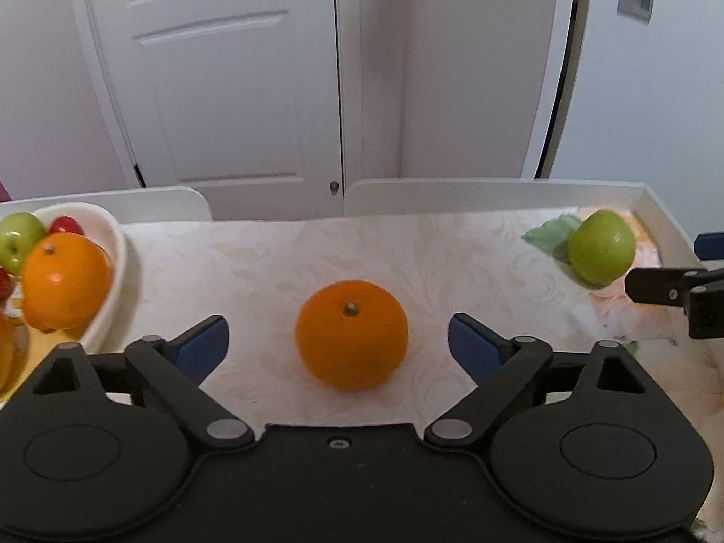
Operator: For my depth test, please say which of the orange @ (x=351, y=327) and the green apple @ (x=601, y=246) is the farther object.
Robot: The green apple
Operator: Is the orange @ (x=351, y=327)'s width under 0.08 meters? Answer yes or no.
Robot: Yes
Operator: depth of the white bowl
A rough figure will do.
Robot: 0.26 meters
